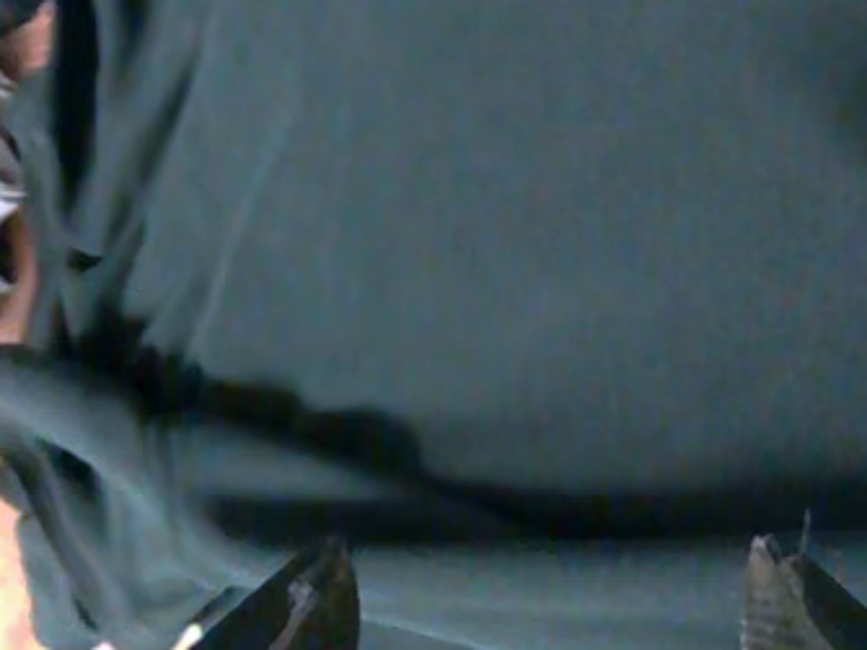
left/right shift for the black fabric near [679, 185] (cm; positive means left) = -2.7
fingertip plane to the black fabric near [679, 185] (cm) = 9.6
